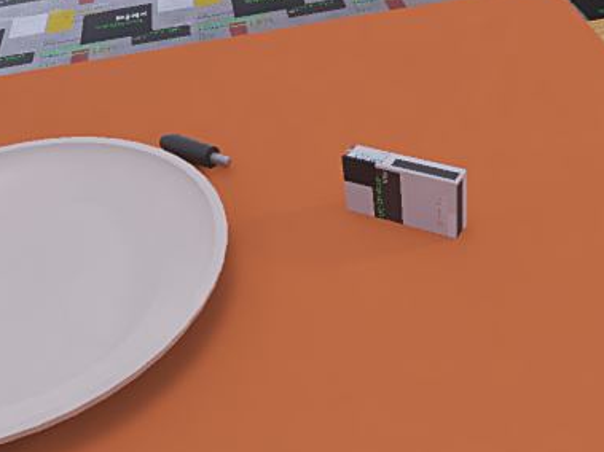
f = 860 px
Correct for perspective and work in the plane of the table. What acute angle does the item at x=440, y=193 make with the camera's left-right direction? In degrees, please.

31

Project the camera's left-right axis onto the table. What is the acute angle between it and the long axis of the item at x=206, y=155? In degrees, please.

37

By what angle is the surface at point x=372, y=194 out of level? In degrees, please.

90

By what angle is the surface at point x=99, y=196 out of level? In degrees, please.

19

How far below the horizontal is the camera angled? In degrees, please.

38

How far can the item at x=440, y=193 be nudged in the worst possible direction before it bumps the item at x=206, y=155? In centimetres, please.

7.1

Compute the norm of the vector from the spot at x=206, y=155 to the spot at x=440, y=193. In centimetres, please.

13.1

